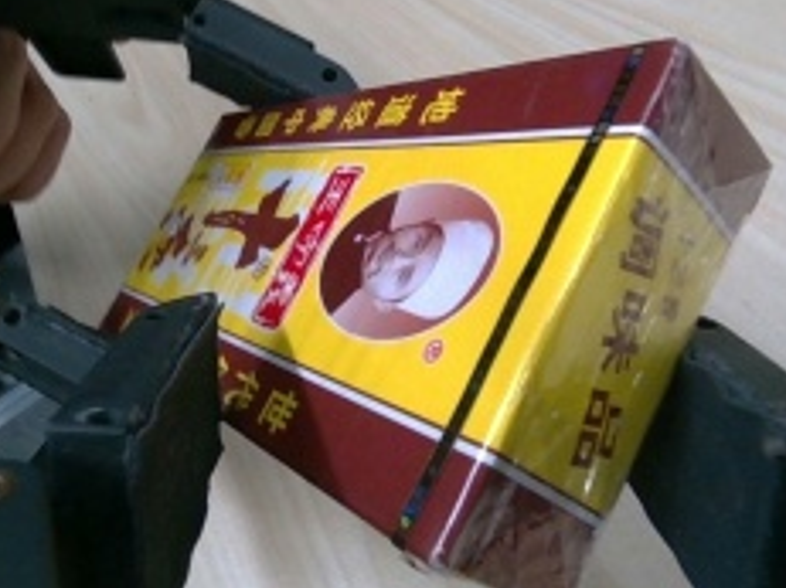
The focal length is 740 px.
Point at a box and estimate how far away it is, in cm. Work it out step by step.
Pixel: (454, 232)
Edges: (324, 490), (521, 65)
Apparent size = sqrt((521 - 324)^2 + (490 - 65)^2) = 468 px
Real size: about 5.2 cm
Distance = focal length * real size / apparent size = 740 * 5.2 / 468 = 8.2 cm
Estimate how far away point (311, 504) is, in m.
0.192
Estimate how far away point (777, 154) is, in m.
0.191
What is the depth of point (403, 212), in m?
0.088
